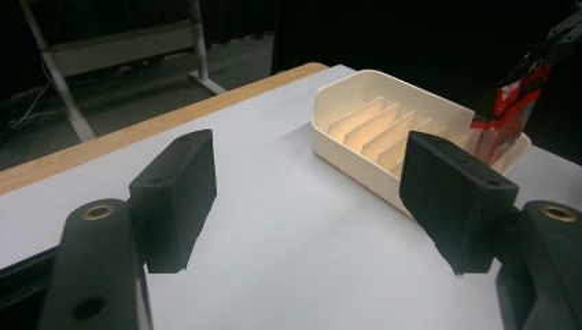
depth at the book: not found
packet position in the image: (508,102)
